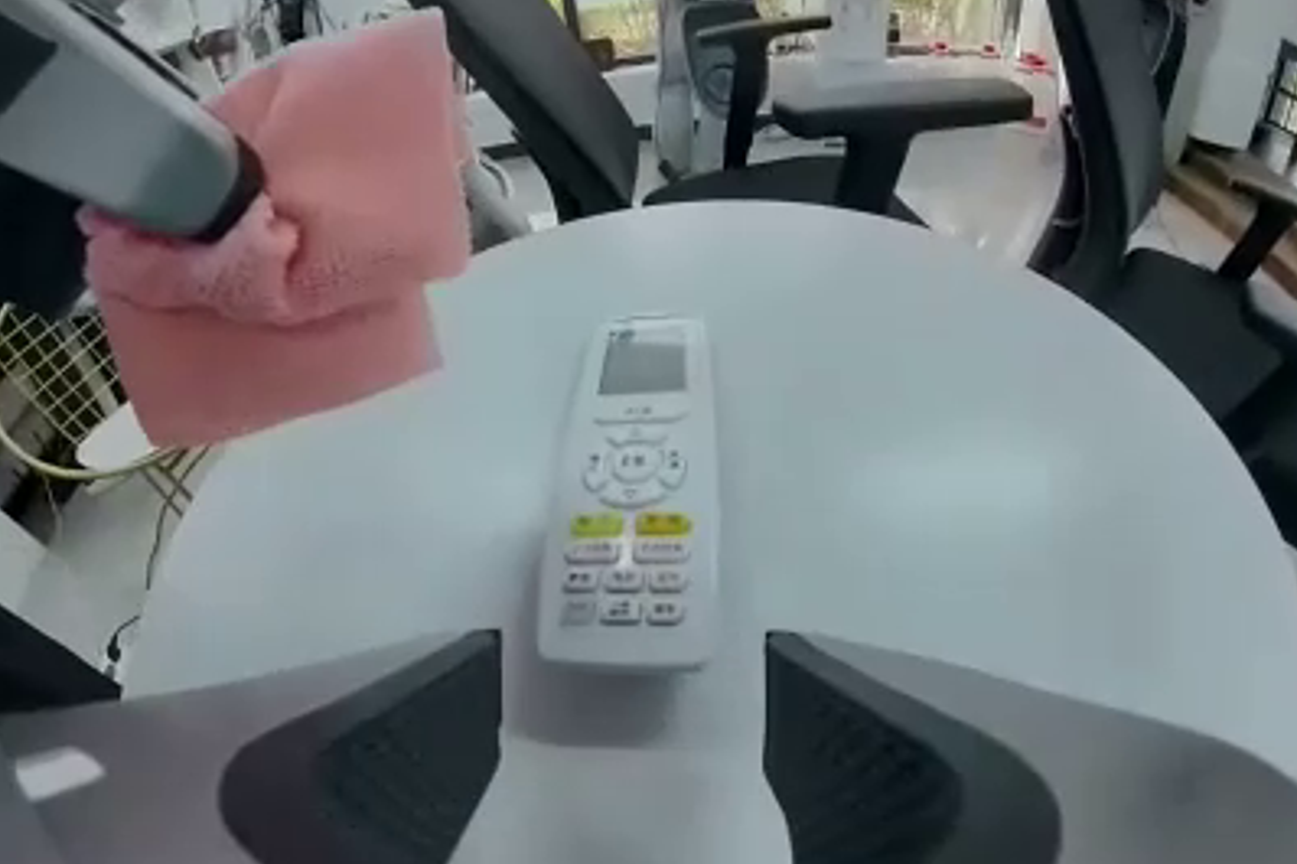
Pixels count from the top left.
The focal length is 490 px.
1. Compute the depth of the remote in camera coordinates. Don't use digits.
Fifteen centimetres.
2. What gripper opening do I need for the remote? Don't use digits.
Five centimetres.
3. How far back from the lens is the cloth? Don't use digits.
Nine centimetres.
